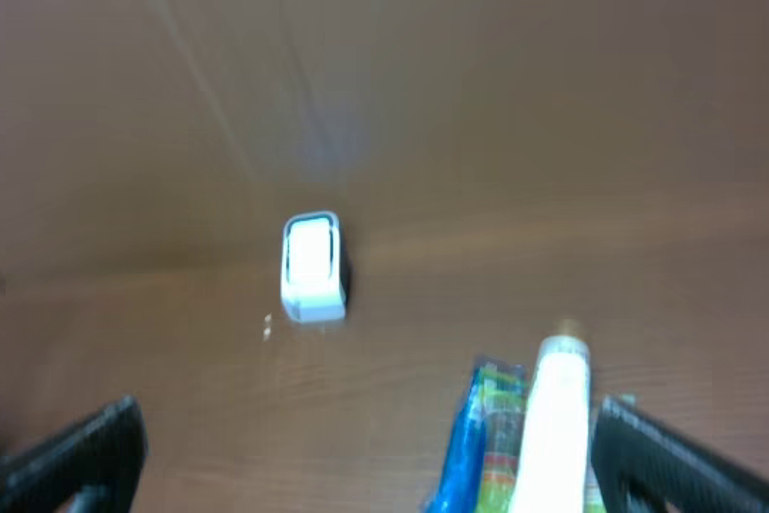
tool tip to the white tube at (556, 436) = 390 mm
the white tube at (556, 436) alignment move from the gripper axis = right by 172 mm, down by 254 mm
